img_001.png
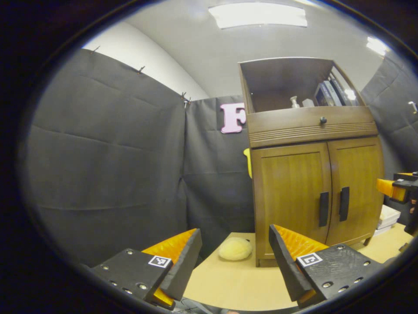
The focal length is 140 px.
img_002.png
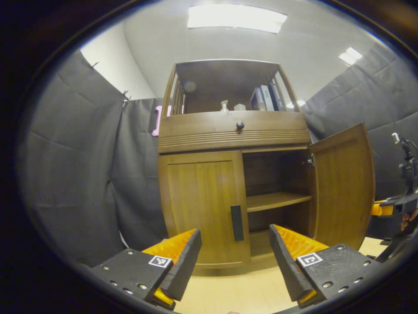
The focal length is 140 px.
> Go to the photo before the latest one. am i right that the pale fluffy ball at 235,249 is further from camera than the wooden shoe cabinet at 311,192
Yes
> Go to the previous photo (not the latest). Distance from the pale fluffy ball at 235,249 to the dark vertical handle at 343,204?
Around 47 cm, point to point.
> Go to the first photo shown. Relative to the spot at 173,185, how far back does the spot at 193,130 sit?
That's about 13 cm.
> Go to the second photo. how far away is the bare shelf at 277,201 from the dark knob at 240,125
37 cm
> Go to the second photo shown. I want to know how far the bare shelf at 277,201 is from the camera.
Approximately 50 cm.
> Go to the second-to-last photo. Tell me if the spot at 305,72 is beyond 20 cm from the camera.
Yes
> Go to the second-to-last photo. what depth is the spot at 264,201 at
36 cm.
